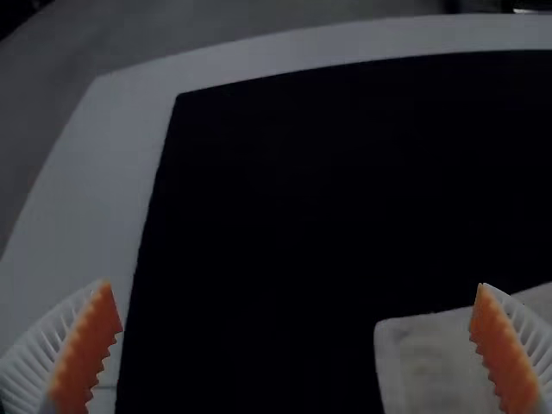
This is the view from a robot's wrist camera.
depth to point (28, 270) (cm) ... 53
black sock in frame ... No
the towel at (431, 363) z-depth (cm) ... 36
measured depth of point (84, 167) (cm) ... 69
